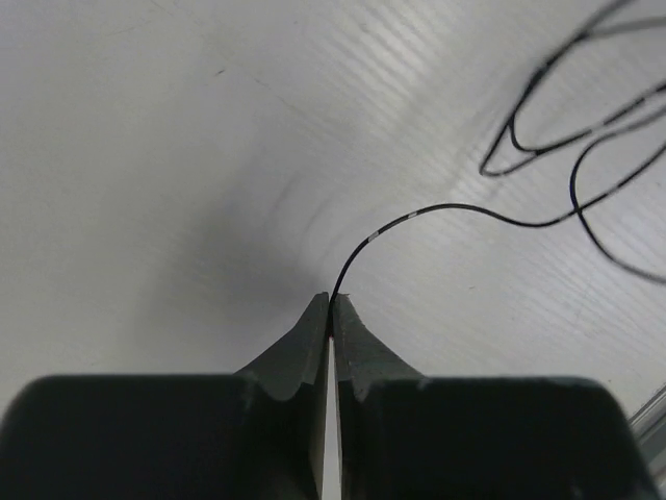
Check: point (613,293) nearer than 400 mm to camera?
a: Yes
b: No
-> a
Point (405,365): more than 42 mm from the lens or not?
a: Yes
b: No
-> a
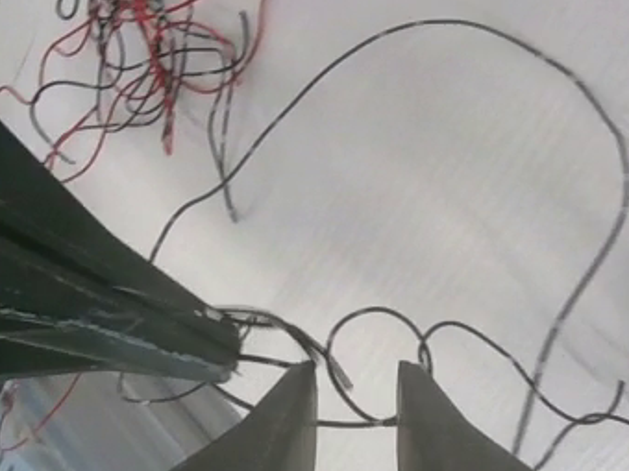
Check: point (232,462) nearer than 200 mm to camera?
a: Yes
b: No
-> a
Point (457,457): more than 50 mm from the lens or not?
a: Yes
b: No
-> a
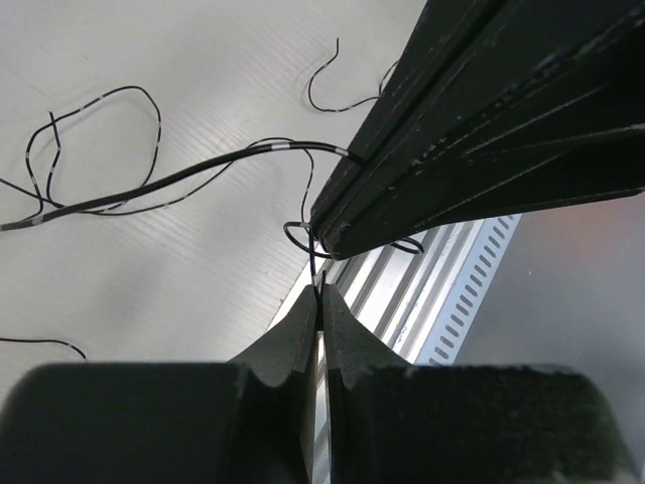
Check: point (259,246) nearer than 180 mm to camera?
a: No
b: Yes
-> a
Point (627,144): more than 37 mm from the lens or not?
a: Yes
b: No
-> a
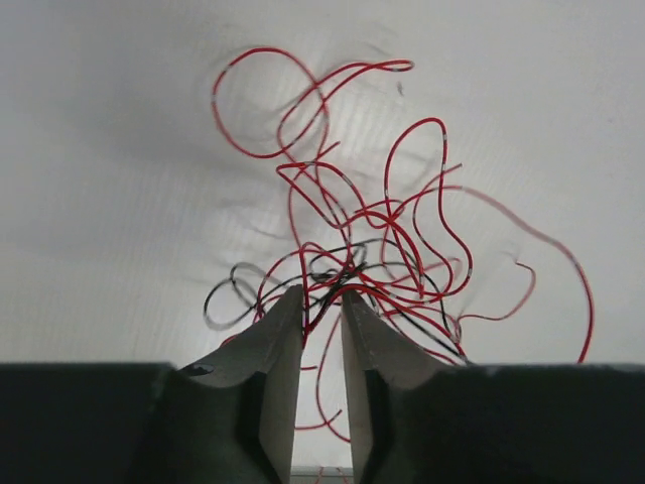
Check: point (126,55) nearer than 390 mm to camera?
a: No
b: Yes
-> b
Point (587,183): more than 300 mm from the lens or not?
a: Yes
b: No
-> b
